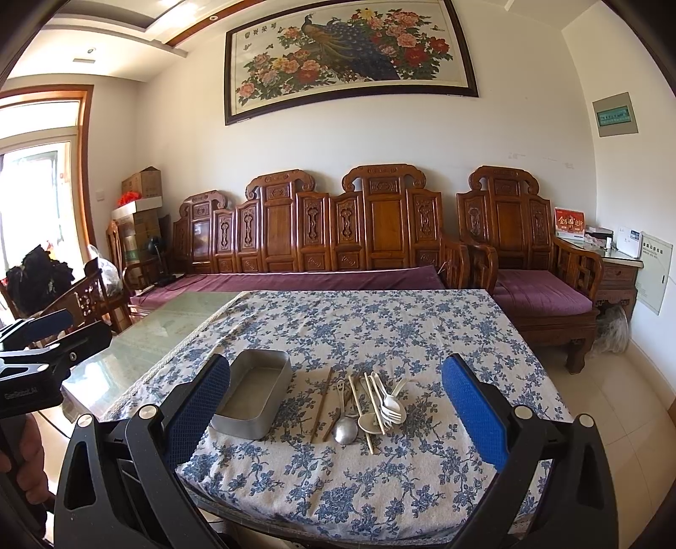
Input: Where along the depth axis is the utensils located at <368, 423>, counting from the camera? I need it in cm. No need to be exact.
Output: About 39 cm
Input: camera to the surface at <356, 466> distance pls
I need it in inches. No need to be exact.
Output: About 13 in
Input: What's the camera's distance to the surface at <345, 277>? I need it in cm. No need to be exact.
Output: About 148 cm
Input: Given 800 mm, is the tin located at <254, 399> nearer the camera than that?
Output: Yes
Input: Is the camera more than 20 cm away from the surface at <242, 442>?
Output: Yes
